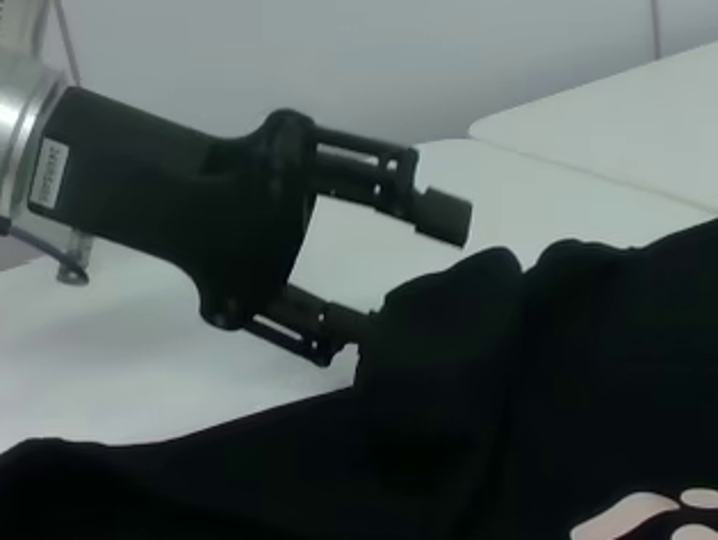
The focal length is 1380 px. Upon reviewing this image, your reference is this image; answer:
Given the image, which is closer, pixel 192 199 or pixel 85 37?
pixel 192 199

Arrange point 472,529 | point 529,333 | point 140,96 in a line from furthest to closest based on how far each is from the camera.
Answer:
point 140,96
point 529,333
point 472,529

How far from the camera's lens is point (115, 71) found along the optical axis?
813 millimetres

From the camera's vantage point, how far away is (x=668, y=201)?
0.678 meters

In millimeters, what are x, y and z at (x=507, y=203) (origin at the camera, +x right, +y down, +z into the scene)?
(77, -34, 716)

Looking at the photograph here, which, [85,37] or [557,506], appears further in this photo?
[85,37]

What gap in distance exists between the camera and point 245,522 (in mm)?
450

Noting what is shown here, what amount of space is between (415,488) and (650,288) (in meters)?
0.171

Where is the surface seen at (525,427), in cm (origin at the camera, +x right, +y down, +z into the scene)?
(5.8, 5.5, 48.4)

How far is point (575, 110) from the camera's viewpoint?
2.805 ft

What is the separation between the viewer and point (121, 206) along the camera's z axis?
19.59 inches

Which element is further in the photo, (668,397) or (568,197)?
(568,197)

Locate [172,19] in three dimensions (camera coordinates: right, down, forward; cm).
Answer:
(-11.1, -15.0, 81.8)

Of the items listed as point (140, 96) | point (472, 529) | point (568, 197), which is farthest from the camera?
point (140, 96)

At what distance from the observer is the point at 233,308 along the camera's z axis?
0.515 meters

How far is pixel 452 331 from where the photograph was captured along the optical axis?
521 millimetres

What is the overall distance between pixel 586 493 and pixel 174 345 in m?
0.237

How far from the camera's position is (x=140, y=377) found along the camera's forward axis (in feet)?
1.931

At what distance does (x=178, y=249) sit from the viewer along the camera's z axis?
502mm

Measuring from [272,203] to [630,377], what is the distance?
145 millimetres

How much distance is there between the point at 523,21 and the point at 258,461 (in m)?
0.509

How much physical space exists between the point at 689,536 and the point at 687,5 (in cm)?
62.7

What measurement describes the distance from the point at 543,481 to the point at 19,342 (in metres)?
0.300
